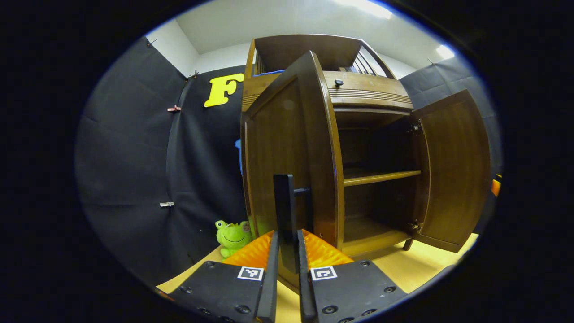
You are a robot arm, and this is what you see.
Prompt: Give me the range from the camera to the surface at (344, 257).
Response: The surface at (344, 257) lies at roughly 0.072 meters from the camera.

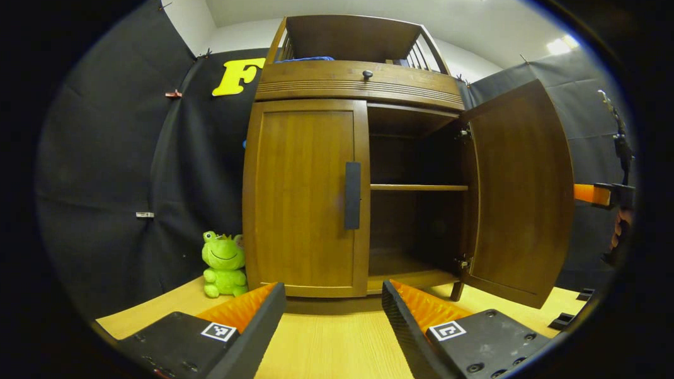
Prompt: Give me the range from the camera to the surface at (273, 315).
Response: The surface at (273, 315) lies at roughly 0.105 meters from the camera.

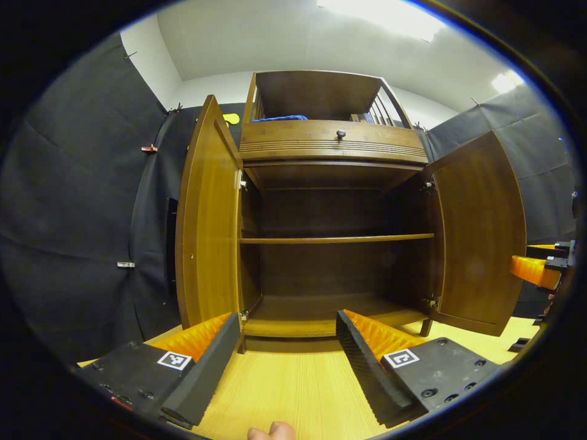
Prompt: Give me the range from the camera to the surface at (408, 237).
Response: The surface at (408, 237) lies at roughly 0.462 meters from the camera.

